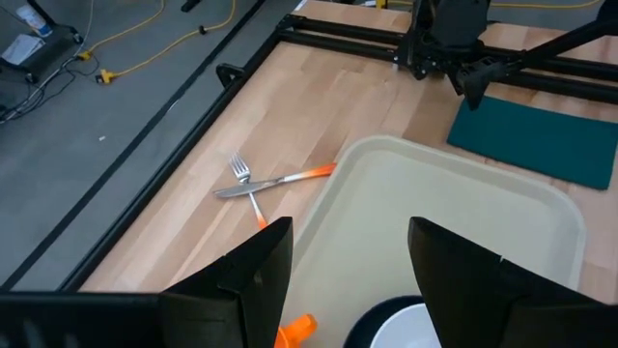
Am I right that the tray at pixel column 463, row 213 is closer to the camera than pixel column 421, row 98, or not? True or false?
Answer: True.
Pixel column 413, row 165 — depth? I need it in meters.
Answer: 0.532 m.
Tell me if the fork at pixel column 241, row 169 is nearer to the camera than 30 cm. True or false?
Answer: False.
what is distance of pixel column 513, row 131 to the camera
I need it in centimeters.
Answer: 53.0 cm.
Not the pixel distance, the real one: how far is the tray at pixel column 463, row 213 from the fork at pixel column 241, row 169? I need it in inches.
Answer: 15.4 in.
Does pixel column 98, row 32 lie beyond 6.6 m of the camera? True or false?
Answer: False.
